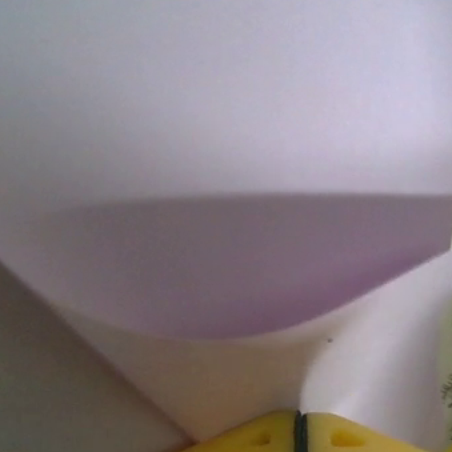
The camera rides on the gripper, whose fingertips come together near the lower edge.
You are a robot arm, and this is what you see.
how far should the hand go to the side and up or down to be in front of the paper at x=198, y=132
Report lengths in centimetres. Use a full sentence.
The lateral and vertical move bringing the gripper in line with the paper at x=198, y=132 is 1.4 cm left and 5.5 cm up.
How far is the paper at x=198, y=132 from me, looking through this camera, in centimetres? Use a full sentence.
The z-distance from the camera to the paper at x=198, y=132 is 6.9 cm.
